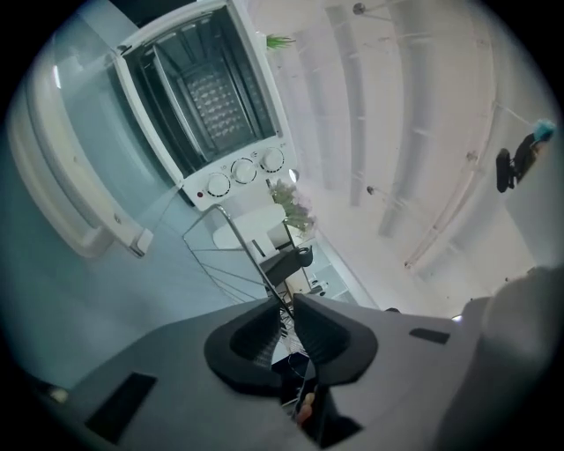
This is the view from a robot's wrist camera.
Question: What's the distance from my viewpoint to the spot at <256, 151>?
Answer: 0.8 ft

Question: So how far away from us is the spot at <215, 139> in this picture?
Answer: 1.2 ft

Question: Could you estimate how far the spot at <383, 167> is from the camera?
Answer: 7.7 ft

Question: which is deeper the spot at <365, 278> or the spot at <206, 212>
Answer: The spot at <365, 278>

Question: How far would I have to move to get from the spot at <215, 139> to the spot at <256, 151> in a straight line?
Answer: 0.9 ft

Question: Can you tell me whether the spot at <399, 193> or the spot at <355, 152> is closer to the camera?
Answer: The spot at <399, 193>

